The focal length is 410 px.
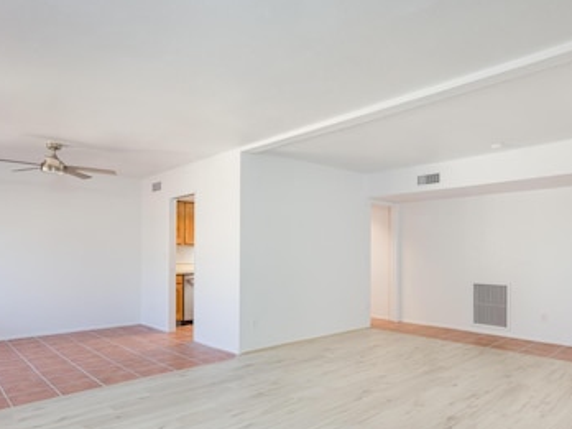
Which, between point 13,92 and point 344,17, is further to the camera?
point 13,92

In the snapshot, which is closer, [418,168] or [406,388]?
[406,388]

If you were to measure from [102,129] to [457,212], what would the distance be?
5.37 m

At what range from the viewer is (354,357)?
4.73m

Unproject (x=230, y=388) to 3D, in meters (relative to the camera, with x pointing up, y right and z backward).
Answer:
(-1.64, -0.50, -3.67)

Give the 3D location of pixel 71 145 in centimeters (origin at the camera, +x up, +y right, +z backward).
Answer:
(80, -256, -504)

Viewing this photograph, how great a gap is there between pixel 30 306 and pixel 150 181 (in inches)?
104

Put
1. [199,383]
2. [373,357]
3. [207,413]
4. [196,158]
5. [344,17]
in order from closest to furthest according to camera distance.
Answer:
1. [344,17]
2. [207,413]
3. [199,383]
4. [373,357]
5. [196,158]

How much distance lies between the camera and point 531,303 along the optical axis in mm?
5762

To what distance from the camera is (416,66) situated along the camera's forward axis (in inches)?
114

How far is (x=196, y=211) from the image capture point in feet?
18.8

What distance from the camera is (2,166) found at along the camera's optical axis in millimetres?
5981

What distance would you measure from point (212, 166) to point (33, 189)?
2888 millimetres

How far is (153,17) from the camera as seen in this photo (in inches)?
93.2

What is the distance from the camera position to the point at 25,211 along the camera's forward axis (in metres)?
6.14

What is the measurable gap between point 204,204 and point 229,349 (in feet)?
6.46

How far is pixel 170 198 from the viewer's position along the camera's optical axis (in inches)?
255

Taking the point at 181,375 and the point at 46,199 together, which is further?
the point at 46,199

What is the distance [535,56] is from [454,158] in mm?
2961

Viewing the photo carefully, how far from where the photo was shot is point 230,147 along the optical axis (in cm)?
508

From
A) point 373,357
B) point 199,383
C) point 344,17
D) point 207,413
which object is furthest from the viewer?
point 373,357

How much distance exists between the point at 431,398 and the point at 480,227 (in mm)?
3808

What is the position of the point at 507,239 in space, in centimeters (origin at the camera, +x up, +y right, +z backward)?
(-41, 339, -612)
